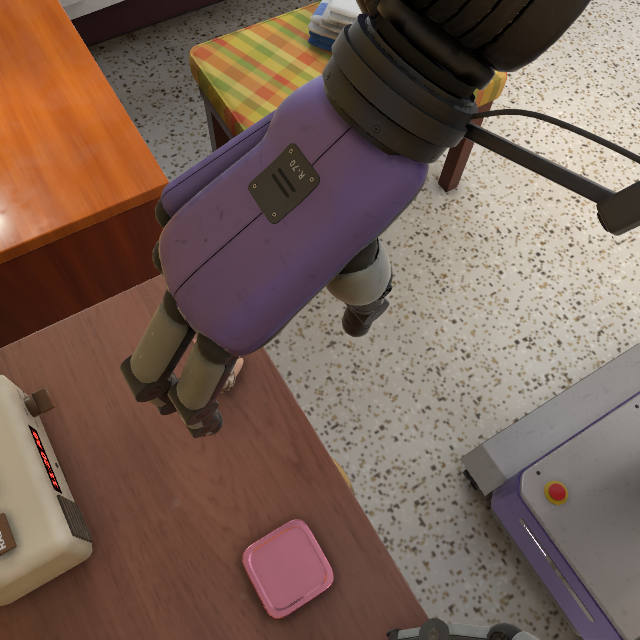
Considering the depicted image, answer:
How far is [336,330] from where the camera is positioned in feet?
5.354

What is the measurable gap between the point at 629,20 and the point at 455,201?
3.793ft

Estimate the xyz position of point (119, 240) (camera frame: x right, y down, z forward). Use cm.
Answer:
(-33.5, -13.3, 99.6)

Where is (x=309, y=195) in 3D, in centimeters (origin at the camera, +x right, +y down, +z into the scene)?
(-0.6, -7.2, 34.5)

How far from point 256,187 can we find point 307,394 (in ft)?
3.995

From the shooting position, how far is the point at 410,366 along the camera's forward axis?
1594 mm

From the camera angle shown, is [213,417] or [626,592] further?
[626,592]

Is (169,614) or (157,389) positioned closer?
(157,389)

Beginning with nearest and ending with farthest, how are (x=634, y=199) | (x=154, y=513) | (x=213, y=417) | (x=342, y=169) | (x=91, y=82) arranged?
(x=634, y=199)
(x=342, y=169)
(x=213, y=417)
(x=154, y=513)
(x=91, y=82)

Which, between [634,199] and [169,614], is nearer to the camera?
[634,199]

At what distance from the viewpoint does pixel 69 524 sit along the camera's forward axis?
55.9 centimetres

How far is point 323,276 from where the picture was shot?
1.169 feet

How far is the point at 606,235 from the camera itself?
1.813 metres

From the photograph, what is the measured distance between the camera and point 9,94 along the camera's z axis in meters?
1.016

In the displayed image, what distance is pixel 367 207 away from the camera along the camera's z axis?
339 mm

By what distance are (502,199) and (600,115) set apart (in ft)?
1.759

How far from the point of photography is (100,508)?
0.639m

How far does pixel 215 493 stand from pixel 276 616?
141 mm

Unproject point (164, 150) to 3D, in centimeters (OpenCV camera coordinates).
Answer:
(-49.2, -53.6, 188.6)

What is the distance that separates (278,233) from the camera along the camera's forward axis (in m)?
0.351

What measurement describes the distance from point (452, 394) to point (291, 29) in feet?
3.340

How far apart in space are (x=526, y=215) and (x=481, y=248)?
0.199 meters

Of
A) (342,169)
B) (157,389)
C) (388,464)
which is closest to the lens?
(342,169)
